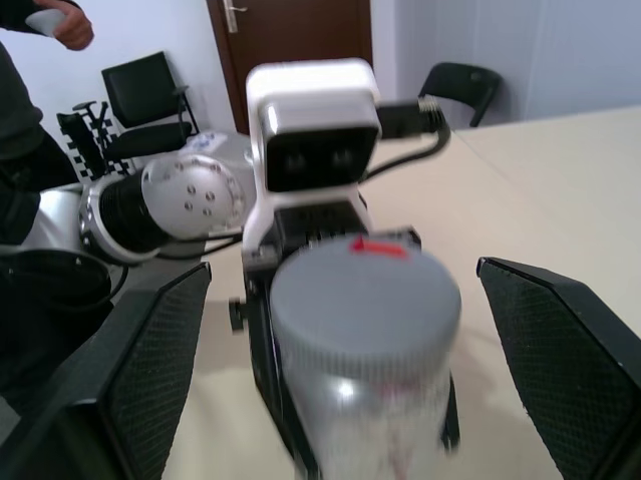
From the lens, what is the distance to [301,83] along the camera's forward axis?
13.0 centimetres

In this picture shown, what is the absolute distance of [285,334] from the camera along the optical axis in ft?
0.297

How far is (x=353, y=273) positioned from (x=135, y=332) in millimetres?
55

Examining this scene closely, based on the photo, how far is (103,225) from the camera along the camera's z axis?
25.3 cm

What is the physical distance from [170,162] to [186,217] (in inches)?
1.34

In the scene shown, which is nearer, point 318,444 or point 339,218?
point 318,444

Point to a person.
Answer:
(74, 31)

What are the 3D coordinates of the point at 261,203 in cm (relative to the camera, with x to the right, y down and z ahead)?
(-2.6, -1.6, 17.3)

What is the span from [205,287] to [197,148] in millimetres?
155

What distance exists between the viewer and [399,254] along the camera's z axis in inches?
4.26

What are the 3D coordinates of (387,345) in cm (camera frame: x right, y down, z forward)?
(1.4, 2.2, 8.3)

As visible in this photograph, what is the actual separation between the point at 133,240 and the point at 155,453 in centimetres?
21.5

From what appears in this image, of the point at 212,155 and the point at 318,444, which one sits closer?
the point at 318,444

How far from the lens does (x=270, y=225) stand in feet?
0.561

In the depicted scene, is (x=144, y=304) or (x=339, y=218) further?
(x=339, y=218)

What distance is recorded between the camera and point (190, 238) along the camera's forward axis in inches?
10.28

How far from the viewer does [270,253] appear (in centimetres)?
16.2

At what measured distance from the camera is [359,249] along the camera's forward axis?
11.3 centimetres
